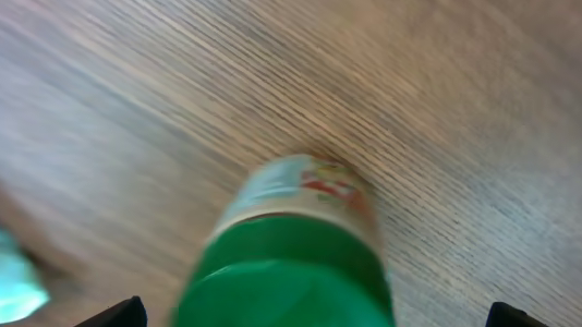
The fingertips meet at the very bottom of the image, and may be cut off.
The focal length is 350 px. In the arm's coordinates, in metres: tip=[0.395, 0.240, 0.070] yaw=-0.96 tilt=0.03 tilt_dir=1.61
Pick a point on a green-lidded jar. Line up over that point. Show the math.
Green-lidded jar: at (286, 324)
Going straight down, the gripper lands at: (314, 318)
Gap right in the picture ~ -0.007 m
Gap up in the picture ~ 0.005 m
Picture right, in the arm's axes = (cos(yaw), sin(yaw)) = (cos(-0.96), sin(-0.96)) = (0.574, -0.819)
Picture up, in the arm's axes = (-sin(yaw), cos(yaw)) = (0.819, 0.574)
Move = gap right * picture right + gap up * picture up = -0.007 * (0.574, -0.819) + 0.005 * (0.819, 0.574) = (0.000, 0.009) m
Goal = tip + move = (0.395, 0.240) + (0.000, 0.009) = (0.395, 0.249) m
Distance to move = sqrt(0.000**2 + 0.009**2) = 0.009 m
Lined up already (within 0.02 m)? 0.009 < 0.02, so yes
